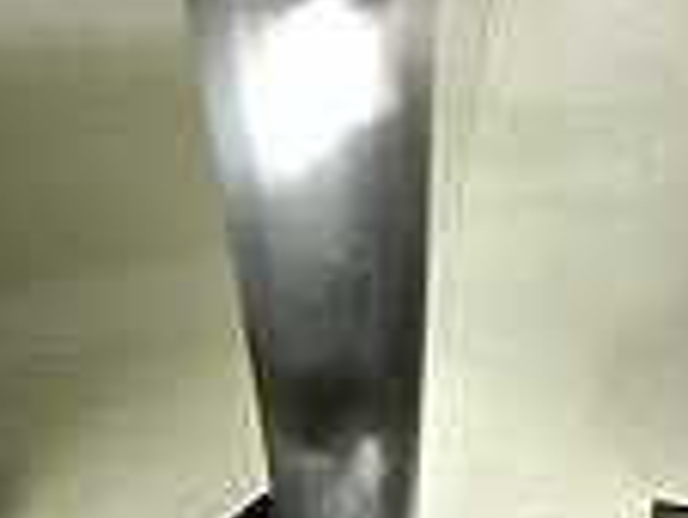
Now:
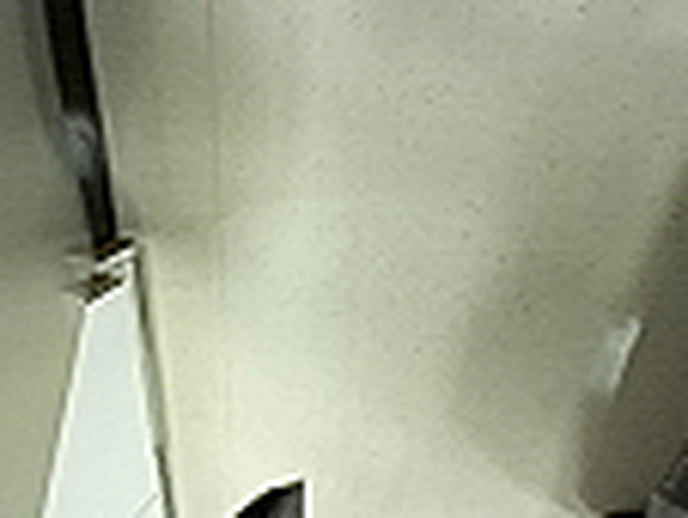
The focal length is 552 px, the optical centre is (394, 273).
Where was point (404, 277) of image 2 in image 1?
[553, 293]
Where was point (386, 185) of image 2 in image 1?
[546, 206]
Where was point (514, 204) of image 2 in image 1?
[678, 232]
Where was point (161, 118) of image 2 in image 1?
hidden
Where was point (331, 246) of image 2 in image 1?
[483, 258]
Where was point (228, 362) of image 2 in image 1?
hidden
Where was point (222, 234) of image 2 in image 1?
hidden
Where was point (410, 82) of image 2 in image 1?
[583, 111]
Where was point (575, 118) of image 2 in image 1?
out of view
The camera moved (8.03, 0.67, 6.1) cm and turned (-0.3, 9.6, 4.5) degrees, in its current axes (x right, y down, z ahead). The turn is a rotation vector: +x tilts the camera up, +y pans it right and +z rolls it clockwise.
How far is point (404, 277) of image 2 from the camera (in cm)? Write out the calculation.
Match in image 1: (553, 293)
Lens distortion: small
Without the rotation = (553, 293) rotated by (0.3, -9.6, -4.5) degrees = (458, 281)
Parallax in x = 458 − 404 = 54 px
Pixels from centre = 458 − 394 = 64 px
Depth = (focal length × move right − pixels from centre × move ahead) ÷ parallax = (552 × 8.03 − 64 × 6.1) ÷ 54 = (4432.56 − 390.4) ÷ 54 = 4042.16 ÷ 54 = 74.9 cm
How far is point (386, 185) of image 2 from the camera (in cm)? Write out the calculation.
Match in image 1: (546, 206)
Lens distortion: small
Without the rotation = (546, 206) rotated by (0.3, -9.6, -4.5) degrees = (445, 197)
Parallax in x = 445 − 386 = 59 px
Pixels from centre = 445 − 394 = 51 px
Depth = (focal length × move right − pixels from centre × move ahead) ÷ parallax = (552 × 8.03 − 51 × 6.1) ÷ 59 = (4432.56 − 311.1) ÷ 59 = 4121.46 ÷ 59 = 69.9 cm
